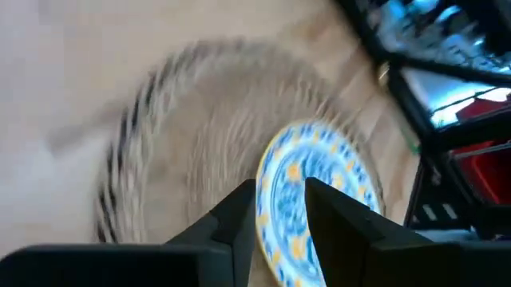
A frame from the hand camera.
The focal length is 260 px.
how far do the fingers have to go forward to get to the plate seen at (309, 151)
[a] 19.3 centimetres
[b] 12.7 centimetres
a
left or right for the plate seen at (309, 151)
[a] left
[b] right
b
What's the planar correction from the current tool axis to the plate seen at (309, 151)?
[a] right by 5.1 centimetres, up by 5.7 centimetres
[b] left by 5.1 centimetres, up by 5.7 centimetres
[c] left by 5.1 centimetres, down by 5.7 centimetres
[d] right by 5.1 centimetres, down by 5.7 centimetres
d
